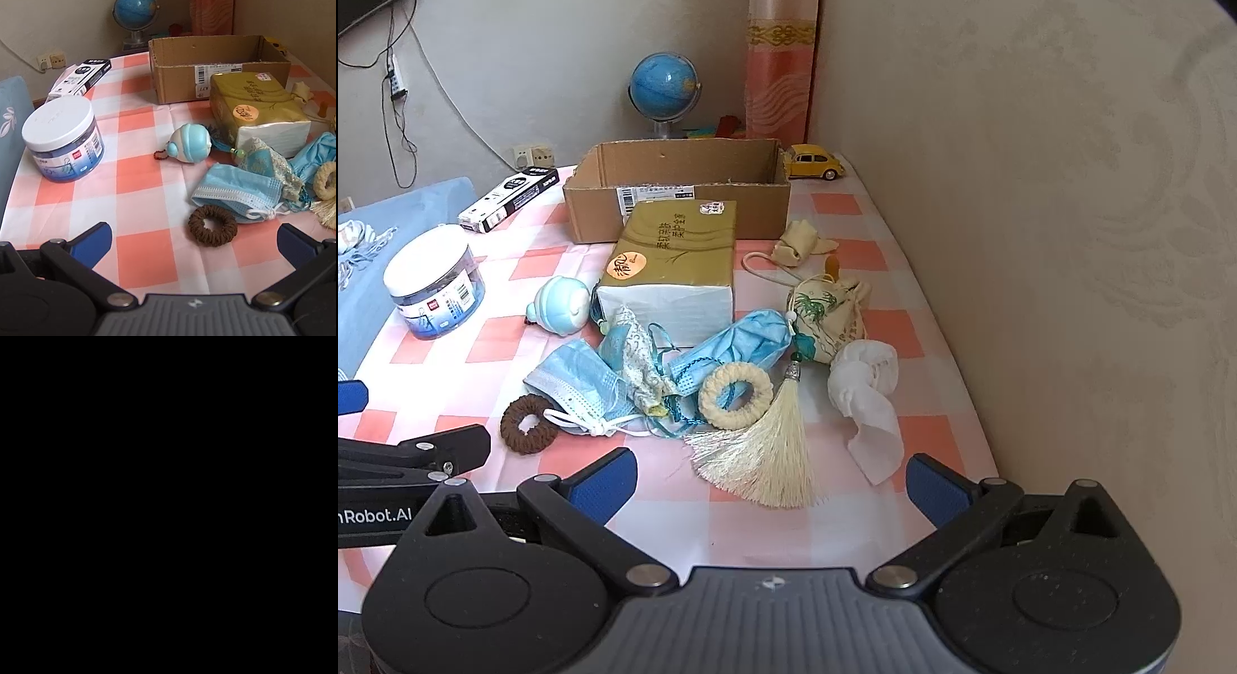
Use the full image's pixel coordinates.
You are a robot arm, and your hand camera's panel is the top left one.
Which of the two, the blue pleated face mask at column 232, row 190 or the checked desk at column 136, row 181, is further from the camera?
(A) the checked desk
(B) the blue pleated face mask
=> (A) the checked desk
How long is the blue pleated face mask at column 232, row 190, as best you can tell?
(A) 30.6 centimeters
(B) 14.4 centimeters
(C) 9.9 centimeters
(D) 21.0 centimeters
=> (C) 9.9 centimeters
Give your best guess for how wide the blue pleated face mask at column 232, row 190 is.
(A) 9.0 centimeters
(B) 5.0 centimeters
(C) 16.1 centimeters
=> (B) 5.0 centimeters
how far apart the blue pleated face mask at column 232, row 190 and the checked desk at column 136, row 181
(A) 11.5 centimeters
(B) 50.7 centimeters
(C) 24.2 centimeters
(D) 106.4 centimeters
=> (A) 11.5 centimeters
